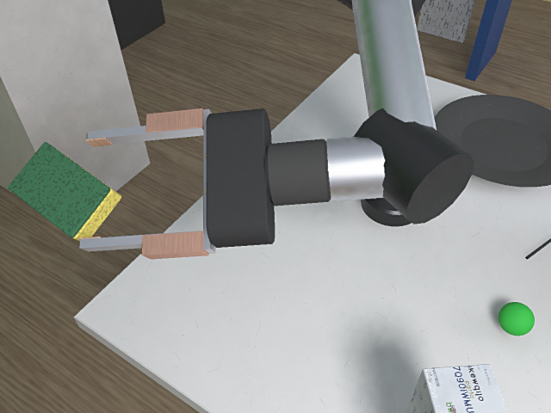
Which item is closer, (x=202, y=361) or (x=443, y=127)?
(x=202, y=361)

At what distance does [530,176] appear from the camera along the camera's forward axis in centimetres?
86.9

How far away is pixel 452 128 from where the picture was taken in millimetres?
963

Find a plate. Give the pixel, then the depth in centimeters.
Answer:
(501, 138), 95.0 centimeters

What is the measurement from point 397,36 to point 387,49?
0.02m

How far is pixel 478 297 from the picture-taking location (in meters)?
0.72

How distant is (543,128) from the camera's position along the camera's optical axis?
959 mm

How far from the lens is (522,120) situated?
3.216 ft

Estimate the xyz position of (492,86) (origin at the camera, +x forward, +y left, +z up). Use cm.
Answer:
(231.4, -95.8, 52.9)

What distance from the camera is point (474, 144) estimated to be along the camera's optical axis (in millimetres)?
940

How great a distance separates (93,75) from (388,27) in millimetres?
1327

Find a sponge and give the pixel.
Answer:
(64,193)

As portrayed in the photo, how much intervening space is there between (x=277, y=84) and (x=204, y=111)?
1.92 m

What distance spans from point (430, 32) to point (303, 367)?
2.36m

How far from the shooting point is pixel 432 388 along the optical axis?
17.99 inches

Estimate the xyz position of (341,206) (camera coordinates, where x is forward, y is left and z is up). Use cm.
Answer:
(84.8, -10.6, 0.1)

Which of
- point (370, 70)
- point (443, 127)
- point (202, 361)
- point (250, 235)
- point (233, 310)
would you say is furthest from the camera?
point (443, 127)

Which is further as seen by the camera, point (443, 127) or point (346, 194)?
point (443, 127)

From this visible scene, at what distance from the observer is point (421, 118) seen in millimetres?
451
